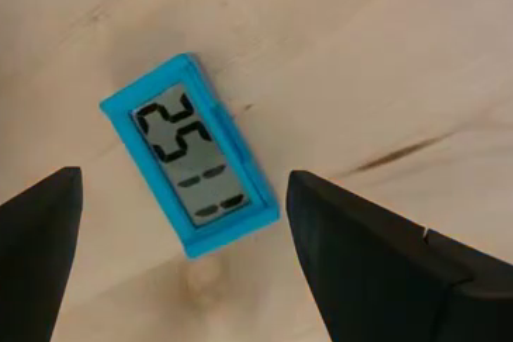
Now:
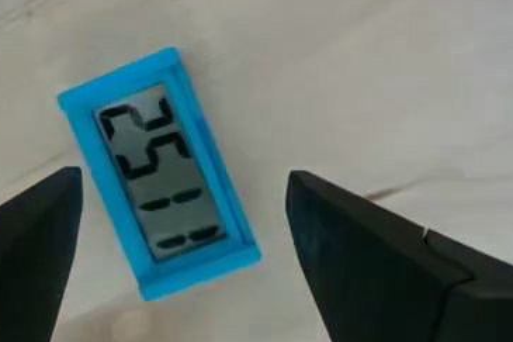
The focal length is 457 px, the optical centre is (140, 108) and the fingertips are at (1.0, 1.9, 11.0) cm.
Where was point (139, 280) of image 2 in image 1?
[184, 243]
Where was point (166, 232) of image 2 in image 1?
[201, 203]
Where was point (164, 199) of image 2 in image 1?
[195, 177]
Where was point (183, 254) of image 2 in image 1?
[217, 219]
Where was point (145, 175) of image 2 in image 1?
[177, 158]
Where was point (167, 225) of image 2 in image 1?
[201, 197]
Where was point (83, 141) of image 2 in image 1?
[124, 136]
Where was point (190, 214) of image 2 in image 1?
[218, 187]
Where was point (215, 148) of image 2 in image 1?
[235, 129]
